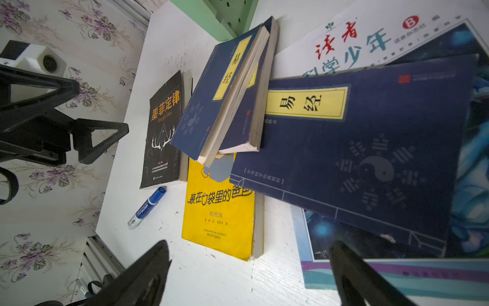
If this photo were mirrored left to right, would the flat navy book at (370,148) end up on the right half?
=> No
Suppose the gripper picks items starting from the bottom of the frame and working up. Which of the flat navy book at (370,148) or the white-blue magazine at (430,280) does it pick second?
=> The flat navy book
